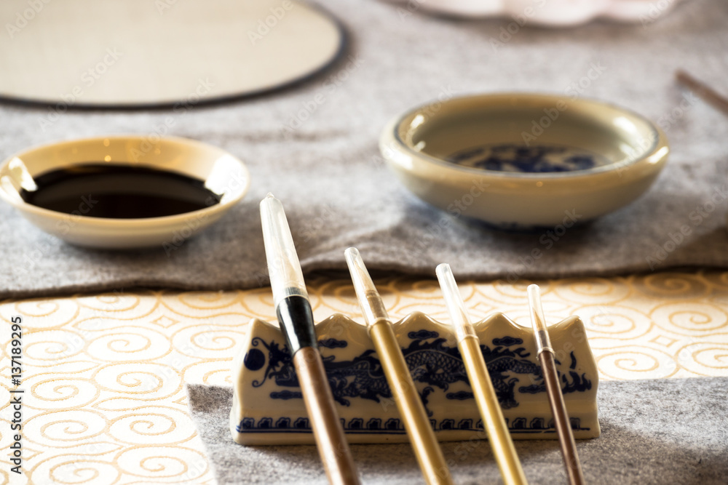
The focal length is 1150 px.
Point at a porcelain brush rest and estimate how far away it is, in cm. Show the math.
Location: (428, 370)
Endpoints: (236, 387), (597, 376)
Span in the image = sqrt((597 - 236)**2 + (387 - 376)**2) = 361 px
Real span ~ 11.0 cm
Distance = focal length * real span / span in the image = 1150 * 11.0 / 361 = 35.0 cm
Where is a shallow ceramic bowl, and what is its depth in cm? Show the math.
Location: (524, 157)
Endpoints: (382, 153), (664, 161)
Span in the image = sqrt((664 - 382)**2 + (161 - 153)**2) = 282 px
Real span ~ 12.2 cm
Distance = focal length * real span / span in the image = 1150 * 12.2 / 282 = 49.8 cm
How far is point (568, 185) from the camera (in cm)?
44.6
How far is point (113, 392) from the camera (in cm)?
37.9
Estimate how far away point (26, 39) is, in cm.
67.9
